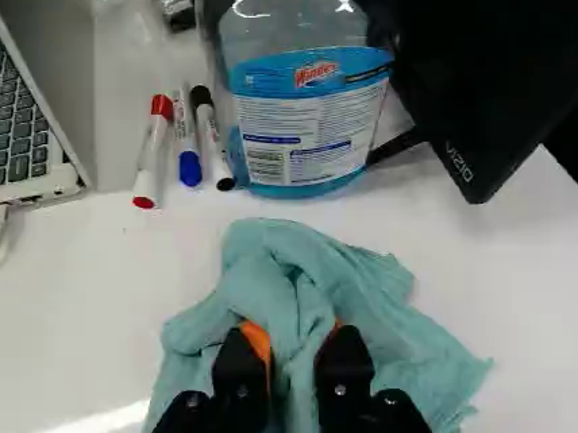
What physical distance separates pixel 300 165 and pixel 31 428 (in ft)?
0.784

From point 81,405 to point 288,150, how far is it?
0.685 feet

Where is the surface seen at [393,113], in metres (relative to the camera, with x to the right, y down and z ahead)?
(0.097, -0.094, 0.315)

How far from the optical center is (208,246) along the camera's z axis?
24.8cm

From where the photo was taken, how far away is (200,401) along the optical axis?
0.384 feet

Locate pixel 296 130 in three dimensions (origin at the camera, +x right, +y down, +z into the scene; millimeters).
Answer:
(5, -52, 210)

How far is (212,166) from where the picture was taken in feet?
0.912

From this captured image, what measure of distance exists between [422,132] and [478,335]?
153 millimetres

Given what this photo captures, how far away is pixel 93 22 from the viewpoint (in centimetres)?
41.7

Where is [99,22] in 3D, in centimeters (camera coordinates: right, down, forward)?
(-22.6, -22.9, 42.0)

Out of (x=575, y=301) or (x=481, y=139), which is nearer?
(x=481, y=139)

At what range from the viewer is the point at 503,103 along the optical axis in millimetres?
180

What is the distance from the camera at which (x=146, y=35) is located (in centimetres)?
40.1

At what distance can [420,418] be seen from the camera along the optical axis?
0.106m

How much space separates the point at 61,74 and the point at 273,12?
0.177 m

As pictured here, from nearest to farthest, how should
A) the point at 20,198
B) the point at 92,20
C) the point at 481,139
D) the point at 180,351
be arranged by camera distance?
the point at 180,351 < the point at 481,139 < the point at 20,198 < the point at 92,20

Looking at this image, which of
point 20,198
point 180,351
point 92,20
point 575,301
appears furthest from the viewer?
point 92,20

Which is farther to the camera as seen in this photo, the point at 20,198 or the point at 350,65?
the point at 20,198

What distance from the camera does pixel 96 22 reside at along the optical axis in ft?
1.376

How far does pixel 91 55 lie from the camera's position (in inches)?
14.63

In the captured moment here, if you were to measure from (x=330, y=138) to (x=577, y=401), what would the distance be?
232 millimetres

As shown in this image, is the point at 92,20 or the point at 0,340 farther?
the point at 92,20

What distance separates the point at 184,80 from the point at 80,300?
23.5cm
